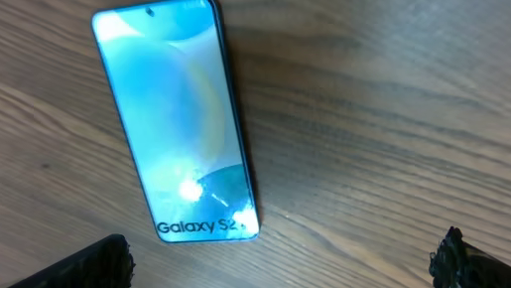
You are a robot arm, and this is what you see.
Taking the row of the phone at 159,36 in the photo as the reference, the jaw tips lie below it.
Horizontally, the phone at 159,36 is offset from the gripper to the left.
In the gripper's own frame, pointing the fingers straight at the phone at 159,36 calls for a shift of 0.072 metres left and 0.045 metres up.
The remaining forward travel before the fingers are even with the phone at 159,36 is 0.116 metres.
